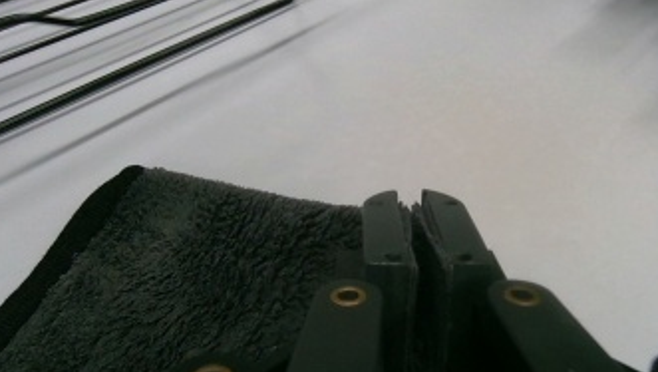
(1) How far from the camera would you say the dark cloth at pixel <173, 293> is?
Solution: I'd estimate 6.0 inches.
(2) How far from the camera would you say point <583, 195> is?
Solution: I'd estimate 8.2 inches.
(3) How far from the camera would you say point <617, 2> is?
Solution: I'd estimate 11.7 inches.
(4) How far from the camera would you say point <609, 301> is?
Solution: I'd estimate 7.0 inches.
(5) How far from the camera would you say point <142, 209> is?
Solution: I'd estimate 7.2 inches.
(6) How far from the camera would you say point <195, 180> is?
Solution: I'd estimate 7.7 inches.
